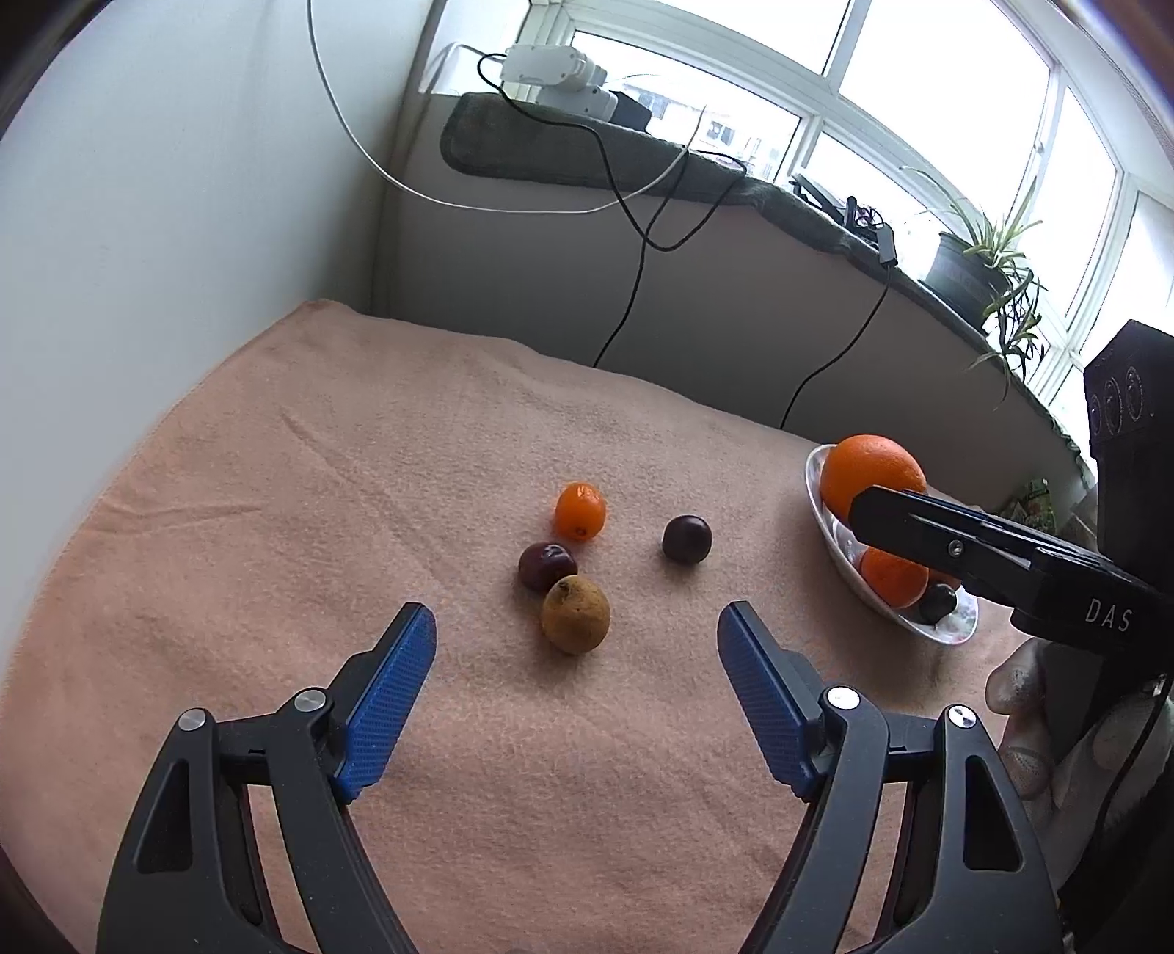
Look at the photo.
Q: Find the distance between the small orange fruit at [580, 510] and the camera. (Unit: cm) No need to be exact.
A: ~21 centimeters
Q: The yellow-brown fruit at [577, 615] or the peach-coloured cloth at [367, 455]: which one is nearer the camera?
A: the yellow-brown fruit
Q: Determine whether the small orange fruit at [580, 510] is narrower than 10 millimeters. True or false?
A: false
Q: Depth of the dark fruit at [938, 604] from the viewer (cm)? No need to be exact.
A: ~21 centimeters
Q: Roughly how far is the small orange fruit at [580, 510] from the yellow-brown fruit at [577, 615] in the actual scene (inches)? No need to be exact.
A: ~2 inches
